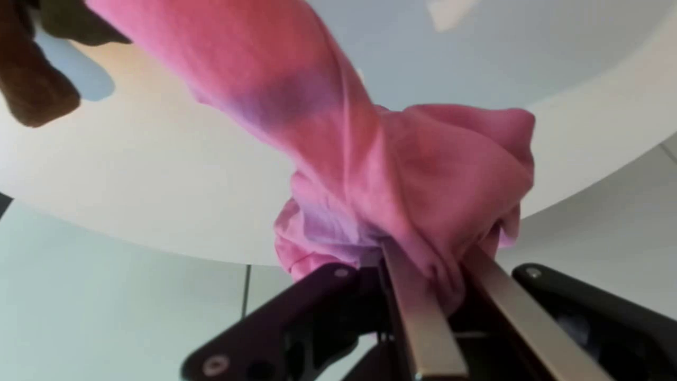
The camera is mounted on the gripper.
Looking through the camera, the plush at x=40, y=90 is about 29 centimetres away.
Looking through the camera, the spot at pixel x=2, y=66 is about 27 centimetres away.
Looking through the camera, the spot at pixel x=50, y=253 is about 85 centimetres away.
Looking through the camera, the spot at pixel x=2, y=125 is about 40 centimetres away.
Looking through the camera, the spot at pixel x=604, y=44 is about 36 centimetres away.
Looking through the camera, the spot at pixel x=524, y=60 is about 37 centimetres away.
